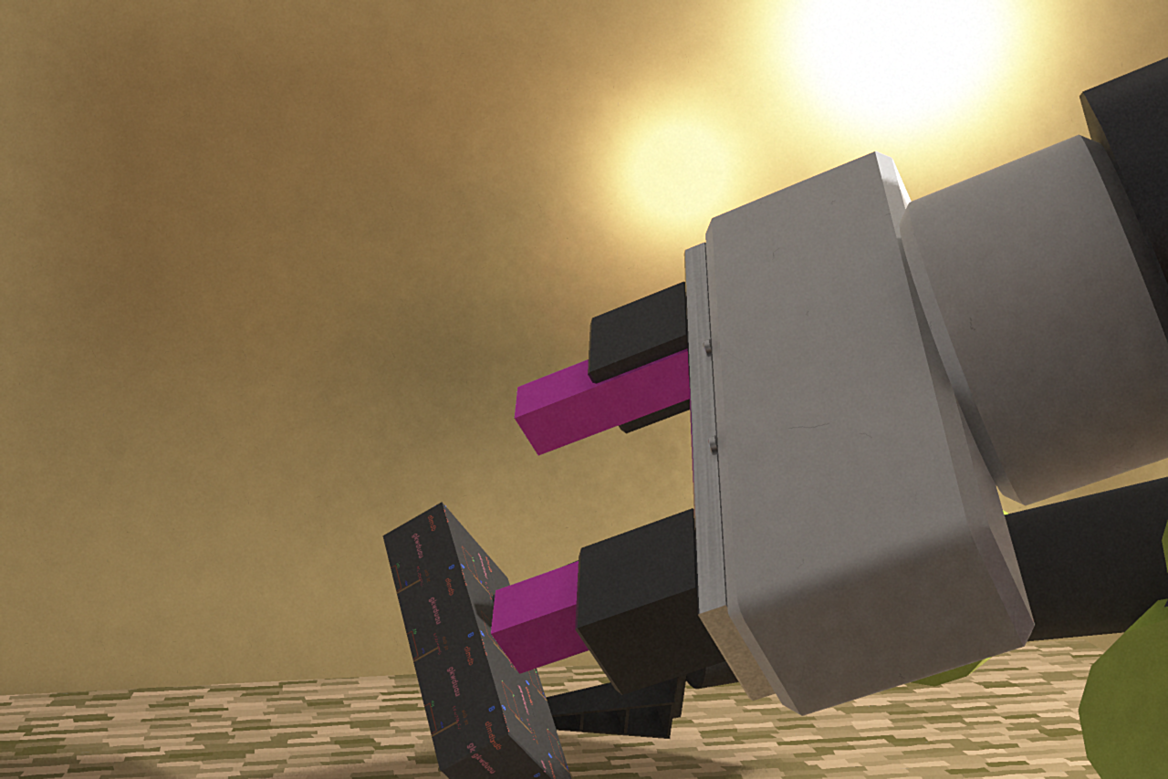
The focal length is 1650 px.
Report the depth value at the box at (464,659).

0.89 m

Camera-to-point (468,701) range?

0.87 m

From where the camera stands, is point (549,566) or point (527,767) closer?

point (527,767)

